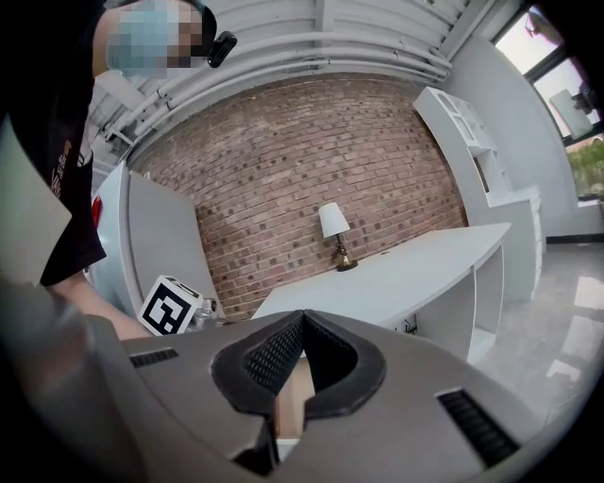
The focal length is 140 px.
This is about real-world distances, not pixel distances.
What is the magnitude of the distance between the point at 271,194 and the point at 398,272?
85.0cm

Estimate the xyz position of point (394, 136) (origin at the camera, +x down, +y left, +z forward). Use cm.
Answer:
(-88.1, -77.9, 95.3)

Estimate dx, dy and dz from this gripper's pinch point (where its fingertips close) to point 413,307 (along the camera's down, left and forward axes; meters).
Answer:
(0.118, -0.279, 0.177)

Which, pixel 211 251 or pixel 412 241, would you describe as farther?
pixel 211 251

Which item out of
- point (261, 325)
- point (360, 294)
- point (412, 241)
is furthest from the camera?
point (412, 241)

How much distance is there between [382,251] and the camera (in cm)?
91.8

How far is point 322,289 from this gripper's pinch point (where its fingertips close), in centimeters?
57.6

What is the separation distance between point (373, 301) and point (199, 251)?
0.983 metres

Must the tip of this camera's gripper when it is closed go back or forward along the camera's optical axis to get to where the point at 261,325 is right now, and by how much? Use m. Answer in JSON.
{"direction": "back", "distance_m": 0.030}

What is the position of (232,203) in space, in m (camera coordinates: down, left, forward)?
(-0.246, 0.501, 0.923)

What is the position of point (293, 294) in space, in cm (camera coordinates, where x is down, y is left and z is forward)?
(28.5, 5.7, 69.3)

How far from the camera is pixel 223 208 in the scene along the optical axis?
0.922 meters

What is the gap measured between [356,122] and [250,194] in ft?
3.415

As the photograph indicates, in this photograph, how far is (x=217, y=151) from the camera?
940 millimetres

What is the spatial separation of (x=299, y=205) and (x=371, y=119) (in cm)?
101.9

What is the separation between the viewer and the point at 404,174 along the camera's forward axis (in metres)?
0.940

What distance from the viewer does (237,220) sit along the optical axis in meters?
0.919

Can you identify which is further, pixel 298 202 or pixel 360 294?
pixel 298 202

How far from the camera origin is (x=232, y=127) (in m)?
0.950

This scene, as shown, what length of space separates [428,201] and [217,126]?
1909 mm

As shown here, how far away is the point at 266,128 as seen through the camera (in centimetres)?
94.7

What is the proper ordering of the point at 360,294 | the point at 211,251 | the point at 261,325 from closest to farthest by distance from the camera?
1. the point at 261,325
2. the point at 360,294
3. the point at 211,251

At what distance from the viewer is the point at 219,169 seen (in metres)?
0.933

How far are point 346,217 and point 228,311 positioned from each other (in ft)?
3.490

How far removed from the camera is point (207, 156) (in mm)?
940

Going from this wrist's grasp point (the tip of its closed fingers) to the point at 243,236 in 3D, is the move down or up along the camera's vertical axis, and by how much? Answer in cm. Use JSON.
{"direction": "up", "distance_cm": 6.8}
